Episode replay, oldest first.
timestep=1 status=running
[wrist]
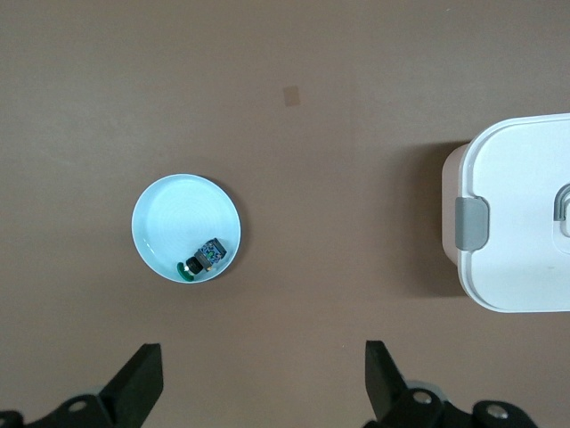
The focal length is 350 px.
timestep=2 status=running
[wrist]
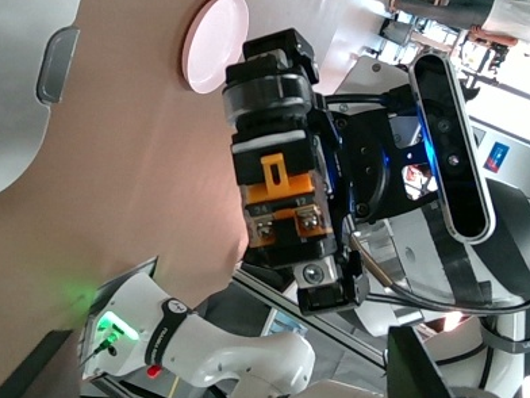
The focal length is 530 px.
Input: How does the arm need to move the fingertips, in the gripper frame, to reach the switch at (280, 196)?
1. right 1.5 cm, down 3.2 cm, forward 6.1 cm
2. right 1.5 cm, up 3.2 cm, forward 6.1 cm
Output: 2
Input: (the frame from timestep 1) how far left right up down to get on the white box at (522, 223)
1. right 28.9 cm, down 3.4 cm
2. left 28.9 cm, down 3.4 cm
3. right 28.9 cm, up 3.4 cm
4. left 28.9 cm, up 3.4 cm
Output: 3
